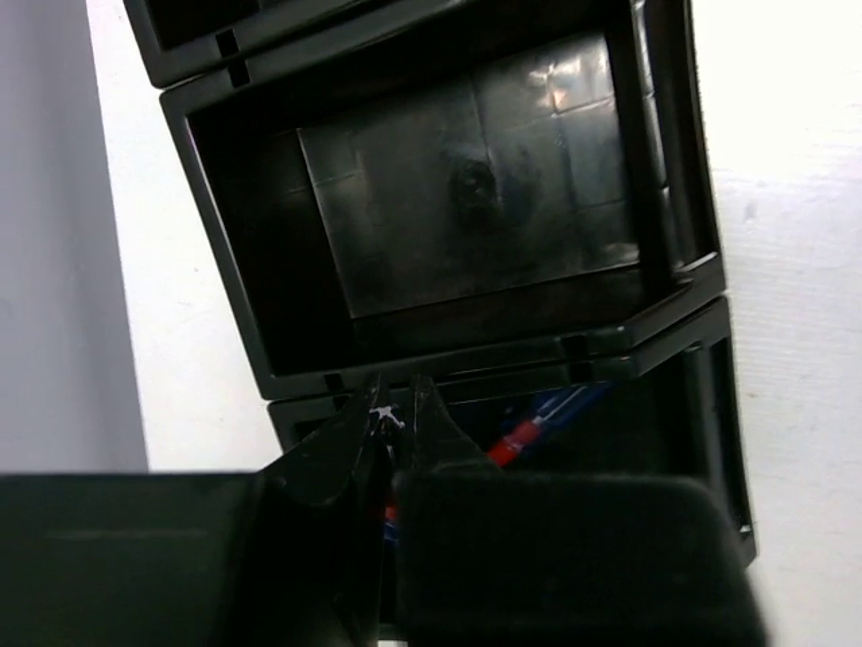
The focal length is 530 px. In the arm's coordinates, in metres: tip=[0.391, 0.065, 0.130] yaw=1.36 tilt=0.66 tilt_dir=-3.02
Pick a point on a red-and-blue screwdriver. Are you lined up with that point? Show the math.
Red-and-blue screwdriver: at (540, 425)
Spot straight below the gripper: (440, 340)
Error right in the picture ≈ 0.037 m
Error up in the picture ≈ -0.054 m
Picture right, in the arm's axes = (cos(yaw), sin(yaw)) = (cos(1.36), sin(1.36)) = (0.209, 0.978)
Picture up, in the arm's axes = (-sin(yaw), cos(yaw)) = (-0.978, 0.209)
Move = error right * picture right + error up * picture up = 0.037 * (0.209, 0.978) + (-0.054) * (-0.978, 0.209) = (0.061, 0.025) m
New position = tip + move = (0.391, 0.065) + (0.061, 0.025) = (0.452, 0.090) m
Distance to move = sqrt(0.061^2 + 0.025^2) = 0.066 m
Lined up (within 0.02 m)? 0.066 >= 0.02, so no
